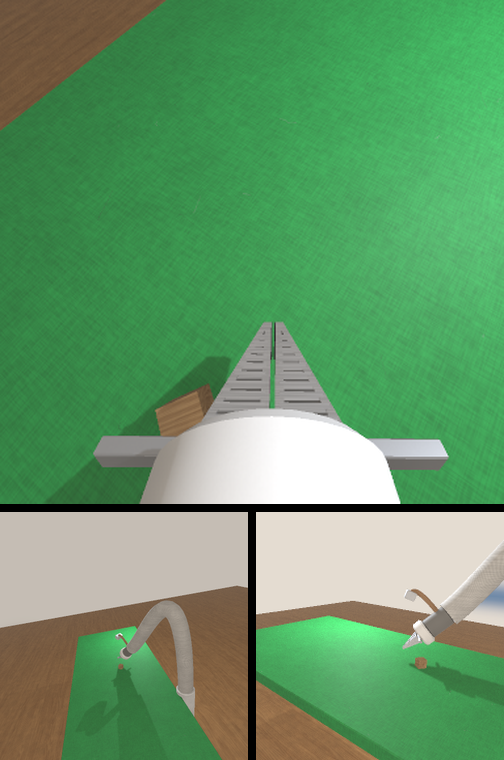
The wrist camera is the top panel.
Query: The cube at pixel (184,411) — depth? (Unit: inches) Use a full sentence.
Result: The depth of the cube at pixel (184,411) is 5.5 in.
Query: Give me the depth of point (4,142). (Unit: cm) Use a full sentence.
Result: The camera sees point (4,142) at a depth of 26.0 cm.
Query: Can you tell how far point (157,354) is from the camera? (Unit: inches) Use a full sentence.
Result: Point (157,354) is at a depth of 6.9 in.
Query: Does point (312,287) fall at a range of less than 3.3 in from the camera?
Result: nope
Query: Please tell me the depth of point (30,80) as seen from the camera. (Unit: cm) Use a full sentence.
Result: The depth of point (30,80) is 160.5 cm.
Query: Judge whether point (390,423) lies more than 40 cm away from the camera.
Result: nope
